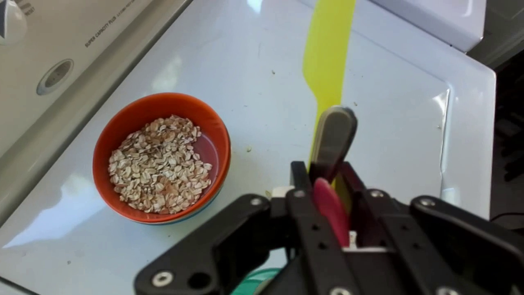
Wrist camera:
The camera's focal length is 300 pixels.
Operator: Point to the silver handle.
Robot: (337,127)
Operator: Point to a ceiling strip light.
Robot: Not in frame.
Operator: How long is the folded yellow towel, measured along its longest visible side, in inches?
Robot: Not in the image.
